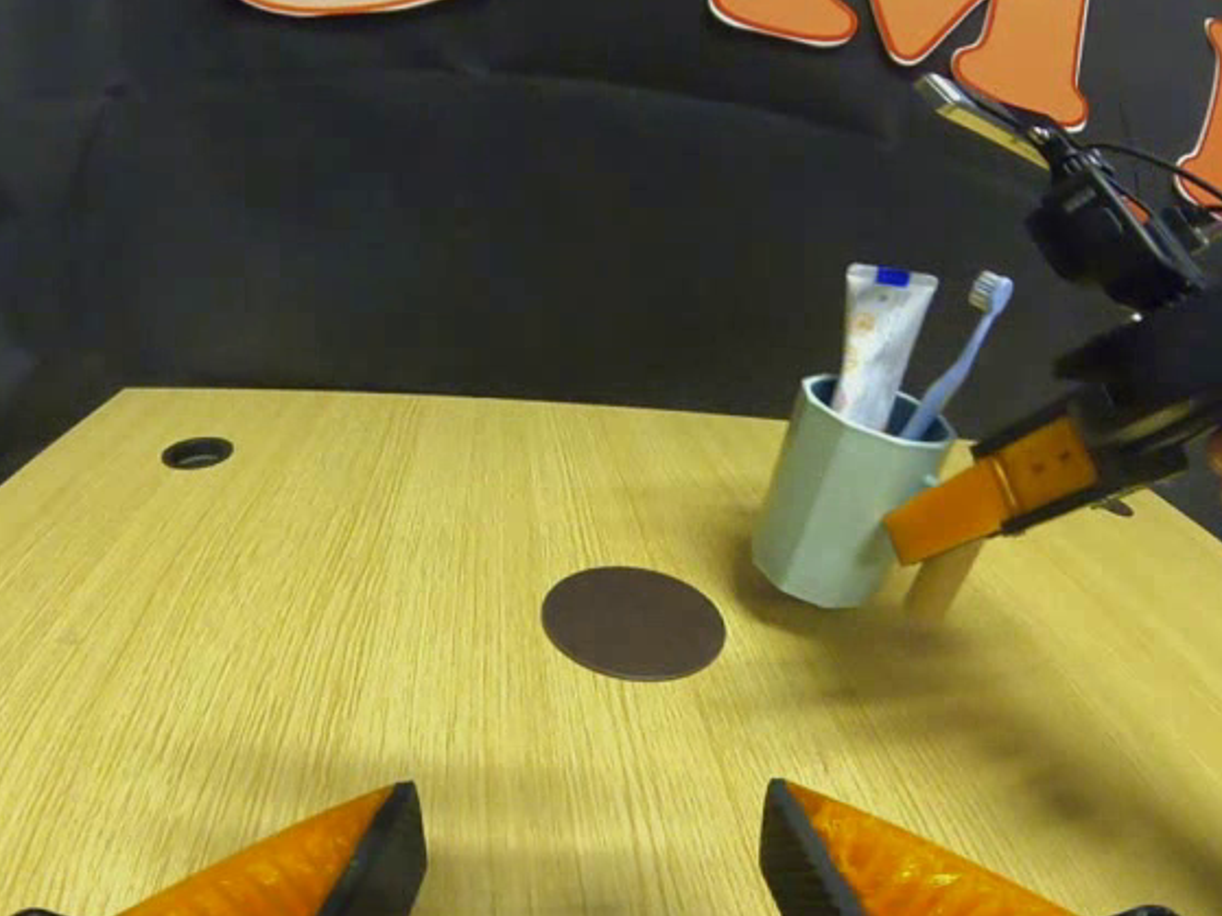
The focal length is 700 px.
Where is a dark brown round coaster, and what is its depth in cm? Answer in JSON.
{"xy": [628, 617], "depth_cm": 37.2}
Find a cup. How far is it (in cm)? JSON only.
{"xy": [851, 468], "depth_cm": 30.7}
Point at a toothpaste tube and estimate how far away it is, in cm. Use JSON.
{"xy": [890, 294], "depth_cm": 29.3}
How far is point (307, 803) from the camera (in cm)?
23.9
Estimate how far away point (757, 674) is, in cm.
34.5
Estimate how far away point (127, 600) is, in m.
0.325
